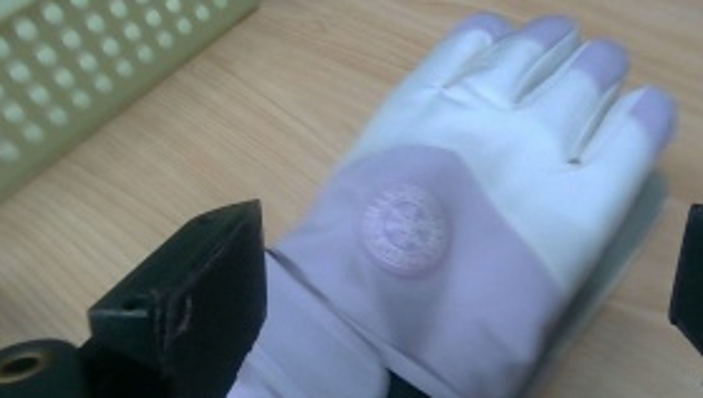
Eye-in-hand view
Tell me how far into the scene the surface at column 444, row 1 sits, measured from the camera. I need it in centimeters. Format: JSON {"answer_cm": 35.8}
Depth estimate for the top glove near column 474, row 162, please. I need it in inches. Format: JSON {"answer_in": 7.2}
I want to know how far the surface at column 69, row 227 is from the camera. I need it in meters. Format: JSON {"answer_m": 0.297}
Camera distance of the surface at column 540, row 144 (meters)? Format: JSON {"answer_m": 0.184}
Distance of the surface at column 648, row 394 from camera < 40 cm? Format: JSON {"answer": true}
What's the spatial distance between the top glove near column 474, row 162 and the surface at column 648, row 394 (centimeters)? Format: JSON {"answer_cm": 11.1}
